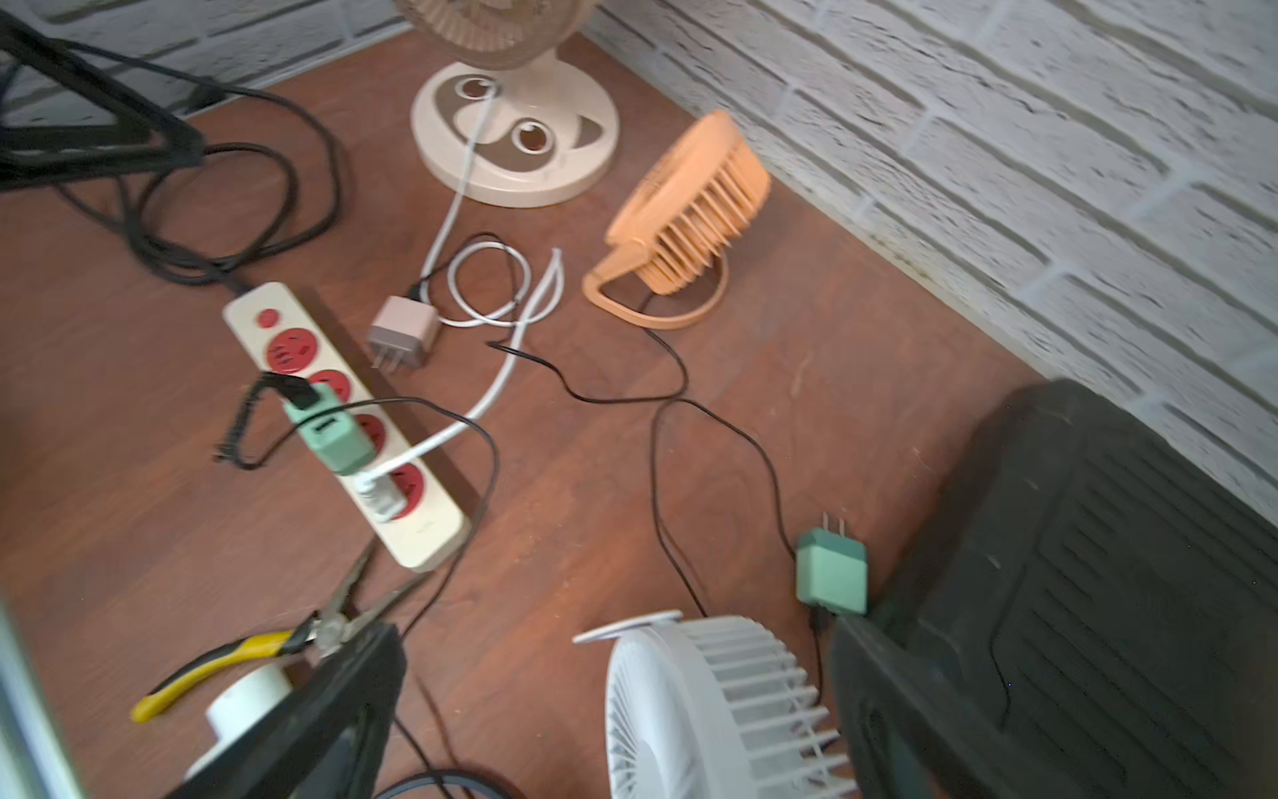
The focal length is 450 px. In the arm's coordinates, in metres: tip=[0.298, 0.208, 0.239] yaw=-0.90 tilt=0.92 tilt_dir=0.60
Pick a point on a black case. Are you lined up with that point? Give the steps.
Black case: at (1108, 588)
Spot straight below the gripper: (589, 635)
Gap right in the picture ≈ 0.311 m
Gap up in the picture ≈ 0.027 m
Picture right, in the arm's axes = (cos(yaw), sin(yaw)) = (cos(-0.90), sin(-0.90)) = (0.622, -0.783)
Picture up, in the arm's axes = (-sin(yaw), cos(yaw)) = (0.783, 0.622)
Move = gap right × picture right + gap up × picture up = 0.311 × (0.622, -0.783) + 0.027 × (0.783, 0.622) = (0.215, -0.227) m
Goal = tip + move = (0.298, 0.208) + (0.215, -0.227) = (0.513, -0.019) m
Distance to move = √(0.215² + (-0.227)²) = 0.313 m
Lined up (within 0.02 m)? 0.313 ≥ 0.02, so no
